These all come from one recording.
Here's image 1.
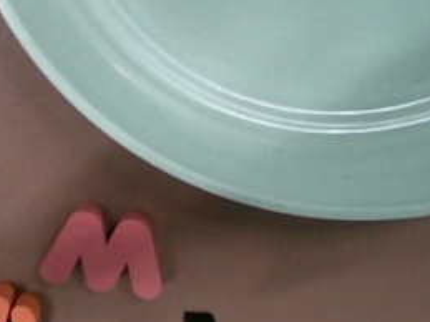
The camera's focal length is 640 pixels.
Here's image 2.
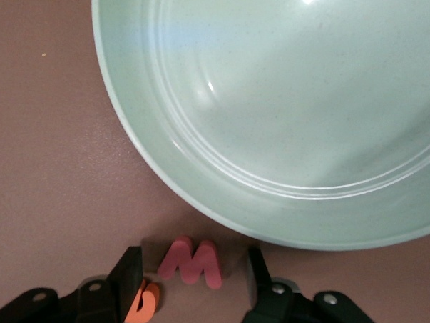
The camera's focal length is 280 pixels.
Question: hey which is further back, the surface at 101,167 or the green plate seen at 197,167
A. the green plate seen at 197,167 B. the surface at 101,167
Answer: B. the surface at 101,167

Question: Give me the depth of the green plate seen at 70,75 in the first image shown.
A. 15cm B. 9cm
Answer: A. 15cm

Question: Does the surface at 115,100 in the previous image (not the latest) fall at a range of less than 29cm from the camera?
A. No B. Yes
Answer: B. Yes

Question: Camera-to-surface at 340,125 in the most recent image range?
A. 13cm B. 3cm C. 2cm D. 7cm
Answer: A. 13cm

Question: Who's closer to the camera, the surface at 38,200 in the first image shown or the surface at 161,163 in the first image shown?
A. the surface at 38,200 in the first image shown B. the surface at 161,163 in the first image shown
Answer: B. the surface at 161,163 in the first image shown

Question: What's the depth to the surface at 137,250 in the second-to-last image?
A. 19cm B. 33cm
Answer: A. 19cm

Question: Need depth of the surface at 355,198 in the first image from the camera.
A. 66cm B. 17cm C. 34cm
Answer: B. 17cm

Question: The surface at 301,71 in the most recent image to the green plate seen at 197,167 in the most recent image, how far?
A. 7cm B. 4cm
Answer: A. 7cm

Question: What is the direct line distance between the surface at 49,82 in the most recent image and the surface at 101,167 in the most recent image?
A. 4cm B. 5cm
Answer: B. 5cm

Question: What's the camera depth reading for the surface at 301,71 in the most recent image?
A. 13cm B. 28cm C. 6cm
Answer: A. 13cm

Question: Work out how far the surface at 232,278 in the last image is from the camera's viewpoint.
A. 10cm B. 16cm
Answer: B. 16cm

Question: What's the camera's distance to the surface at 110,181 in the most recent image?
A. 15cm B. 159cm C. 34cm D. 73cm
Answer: A. 15cm

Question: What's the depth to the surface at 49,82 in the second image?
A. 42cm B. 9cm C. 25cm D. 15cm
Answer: D. 15cm

